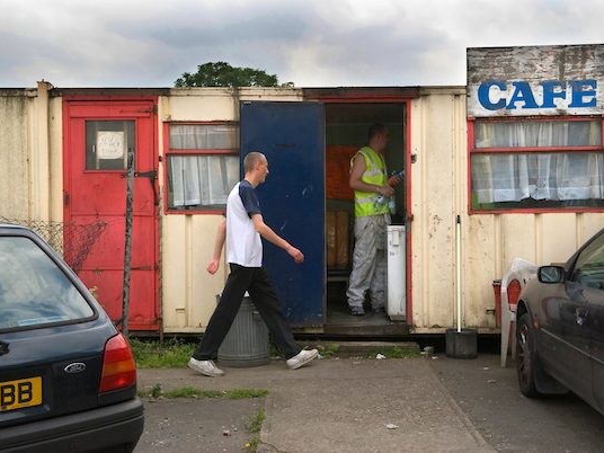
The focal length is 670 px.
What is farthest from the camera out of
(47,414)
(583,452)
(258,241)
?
(258,241)

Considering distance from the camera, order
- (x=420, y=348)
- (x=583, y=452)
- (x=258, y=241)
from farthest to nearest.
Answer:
1. (x=420, y=348)
2. (x=258, y=241)
3. (x=583, y=452)

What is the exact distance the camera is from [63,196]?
7.33 m

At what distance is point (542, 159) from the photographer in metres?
7.33

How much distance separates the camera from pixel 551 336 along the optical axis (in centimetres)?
486

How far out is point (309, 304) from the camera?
7.17m

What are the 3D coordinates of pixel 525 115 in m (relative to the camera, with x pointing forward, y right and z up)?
(7.24, 2.40, 1.19)

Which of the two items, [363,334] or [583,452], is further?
[363,334]

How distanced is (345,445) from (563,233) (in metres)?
4.03

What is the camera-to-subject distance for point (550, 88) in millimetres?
7224

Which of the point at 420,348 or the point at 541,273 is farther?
the point at 420,348

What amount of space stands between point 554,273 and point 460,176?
2.52m

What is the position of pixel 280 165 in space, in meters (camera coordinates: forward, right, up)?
(7.10, -0.23, 0.65)

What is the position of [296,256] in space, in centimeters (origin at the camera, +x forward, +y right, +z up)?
(612, -5, -27)

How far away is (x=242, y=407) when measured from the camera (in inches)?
208

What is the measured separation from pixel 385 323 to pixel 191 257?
2.26 metres

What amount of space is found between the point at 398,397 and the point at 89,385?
3112 millimetres

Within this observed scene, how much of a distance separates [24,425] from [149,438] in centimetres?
185

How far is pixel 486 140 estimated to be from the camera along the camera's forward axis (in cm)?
731

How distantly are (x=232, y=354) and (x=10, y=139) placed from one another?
3373 mm

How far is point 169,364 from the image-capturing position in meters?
6.68

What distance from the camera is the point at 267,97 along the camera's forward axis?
7.25 metres

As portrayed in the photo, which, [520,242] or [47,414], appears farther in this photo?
[520,242]
